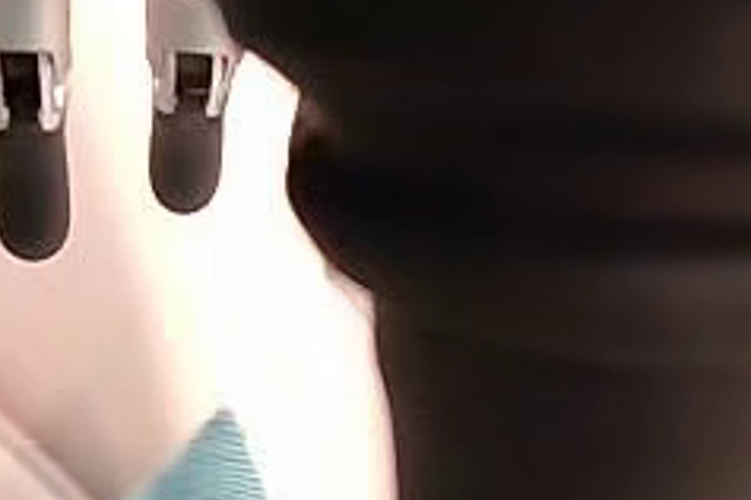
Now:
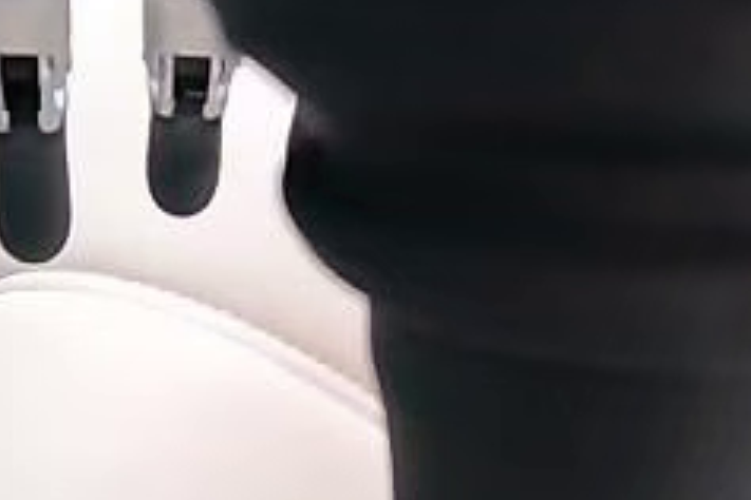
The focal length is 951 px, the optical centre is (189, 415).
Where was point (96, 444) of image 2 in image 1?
out of view
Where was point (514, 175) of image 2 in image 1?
on the gripper
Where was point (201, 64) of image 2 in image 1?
on the gripper
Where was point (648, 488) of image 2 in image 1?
on the gripper
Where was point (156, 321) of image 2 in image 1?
out of view
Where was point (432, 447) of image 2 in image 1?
on the gripper
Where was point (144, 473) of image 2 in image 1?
out of view
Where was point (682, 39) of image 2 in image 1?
on the gripper
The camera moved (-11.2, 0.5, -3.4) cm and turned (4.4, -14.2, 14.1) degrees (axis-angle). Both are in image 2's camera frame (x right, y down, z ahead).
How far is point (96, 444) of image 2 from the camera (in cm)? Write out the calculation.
In image 1: out of view, so can't triangulate
Estimated depth ~ 29.5 cm
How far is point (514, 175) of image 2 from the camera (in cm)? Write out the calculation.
In image 1: it moves with the camera, so can't triangulate
Estimated depth ~ 6.0 cm
